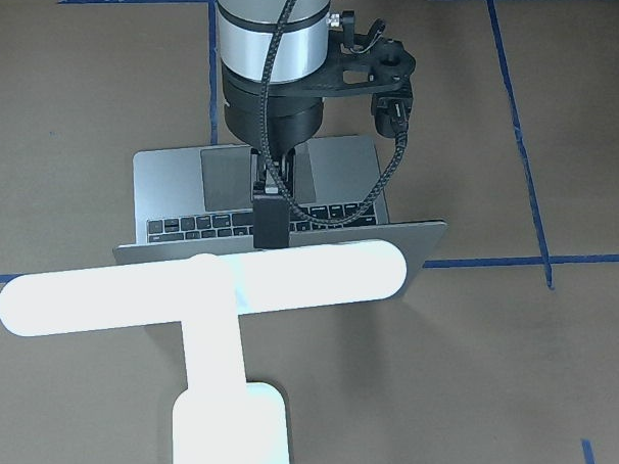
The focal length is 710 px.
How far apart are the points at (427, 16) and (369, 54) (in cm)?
54.7
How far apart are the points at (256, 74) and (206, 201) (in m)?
0.414
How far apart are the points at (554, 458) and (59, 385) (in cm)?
54.3
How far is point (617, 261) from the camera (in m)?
0.860
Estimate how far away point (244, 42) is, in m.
0.453
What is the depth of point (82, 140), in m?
0.897
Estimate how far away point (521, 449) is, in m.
0.765
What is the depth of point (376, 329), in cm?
81.6
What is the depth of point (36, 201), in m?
0.862
